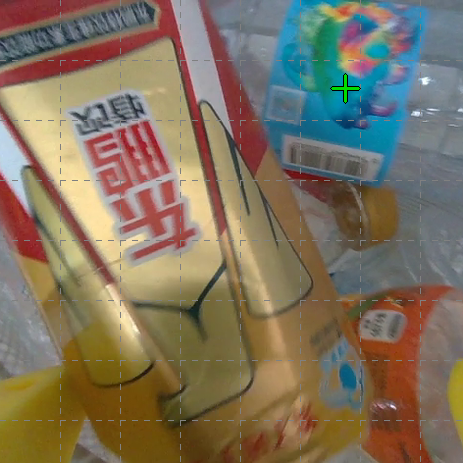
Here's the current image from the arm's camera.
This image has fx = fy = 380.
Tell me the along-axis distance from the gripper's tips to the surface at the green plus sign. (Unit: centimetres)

~7.4 cm

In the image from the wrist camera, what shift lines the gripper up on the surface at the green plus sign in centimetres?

2.8 cm right, 6.1 cm up

